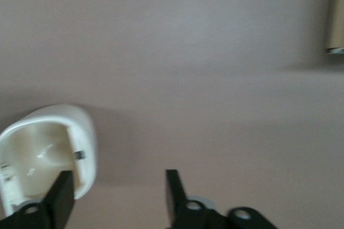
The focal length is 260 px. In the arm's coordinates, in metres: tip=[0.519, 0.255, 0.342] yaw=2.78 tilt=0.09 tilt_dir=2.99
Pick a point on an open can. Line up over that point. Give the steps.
Open can: pixel (44, 156)
Going straight down, the gripper lands at: (117, 95)
Gap right in the image ≈ -0.118 m
Gap up in the image ≈ -0.084 m
Image right, in the arm's axes = (cos(yaw), sin(yaw)) = (cos(2.78), sin(2.78)) = (-0.935, 0.354)
Image up, in the arm's axes = (-sin(yaw), cos(yaw)) = (-0.354, -0.935)
Move = gap right × image right + gap up × image up = -0.118 × (-0.935, 0.354) + (-0.084) × (-0.354, -0.935) = (0.140, 0.037) m
Goal = tip + move = (0.519, 0.255) + (0.140, 0.037) = (0.659, 0.292) m
Length of the move = √(0.140² + 0.037²) = 0.145 m
Already lined up (within 0.02 m)? 0.145 ≥ 0.02, so no
